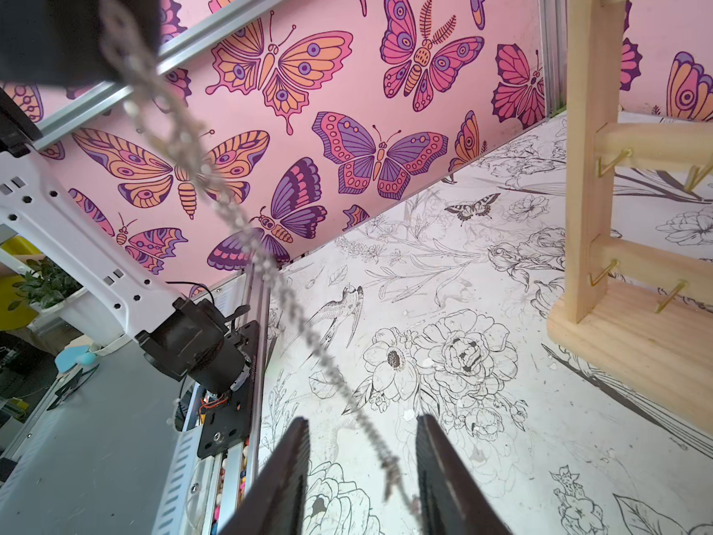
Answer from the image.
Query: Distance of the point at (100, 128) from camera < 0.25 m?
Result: no
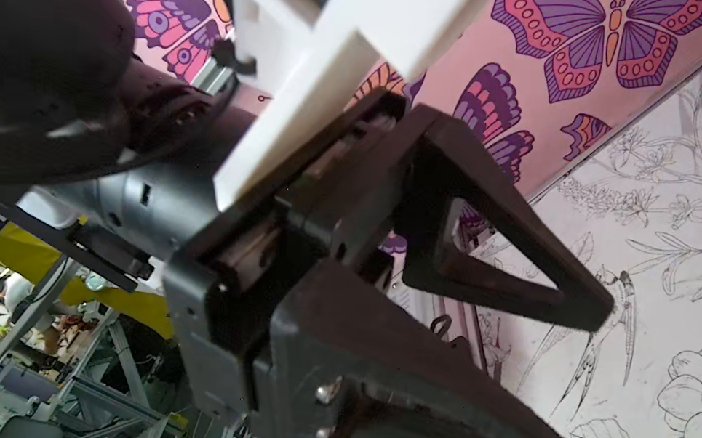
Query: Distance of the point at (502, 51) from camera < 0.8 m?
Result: yes
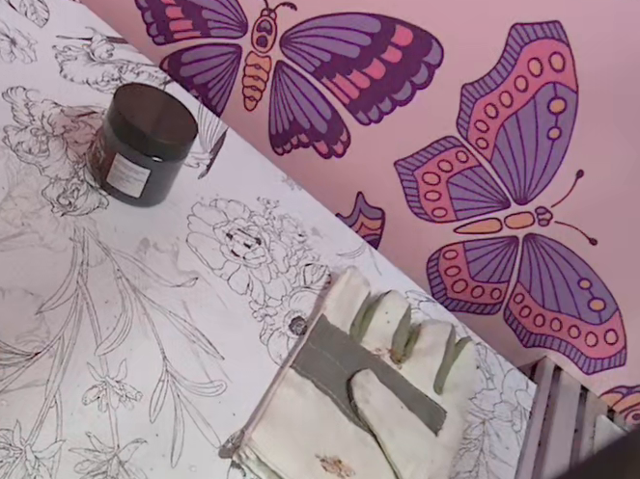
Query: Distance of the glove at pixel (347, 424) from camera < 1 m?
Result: yes
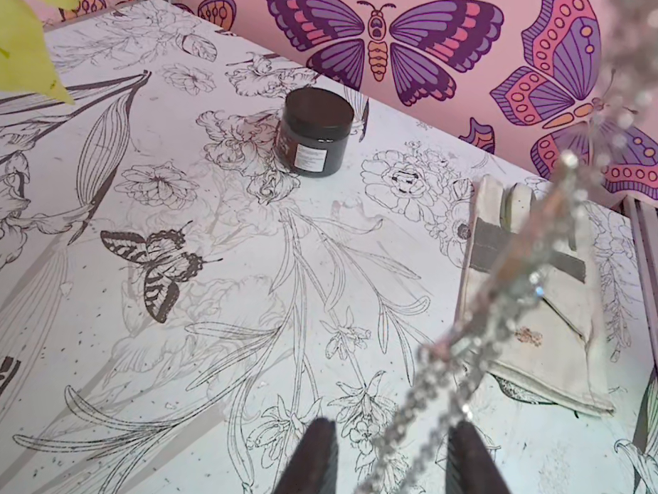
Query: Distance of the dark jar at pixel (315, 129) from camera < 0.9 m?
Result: yes
